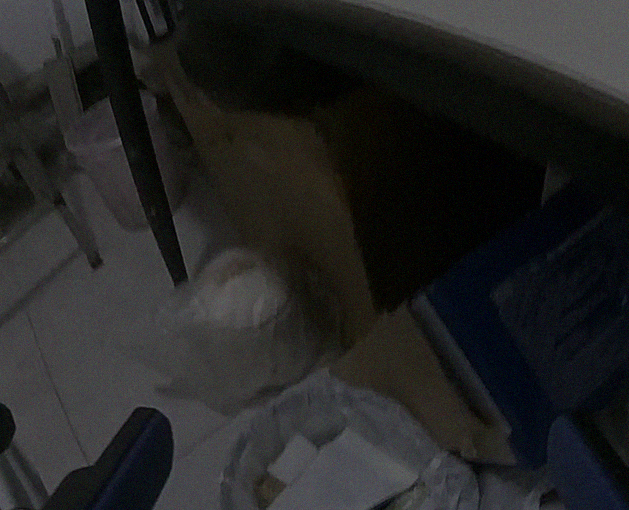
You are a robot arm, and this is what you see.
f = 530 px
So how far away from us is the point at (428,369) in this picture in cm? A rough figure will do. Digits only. 43
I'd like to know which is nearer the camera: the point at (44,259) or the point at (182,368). point at (182,368)
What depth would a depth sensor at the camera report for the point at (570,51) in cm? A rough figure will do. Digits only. 11
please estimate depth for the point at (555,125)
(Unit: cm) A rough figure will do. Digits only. 13
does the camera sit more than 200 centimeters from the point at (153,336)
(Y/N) N
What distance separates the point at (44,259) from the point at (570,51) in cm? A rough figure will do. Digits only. 136
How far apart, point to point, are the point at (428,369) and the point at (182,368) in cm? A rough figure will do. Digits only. 46
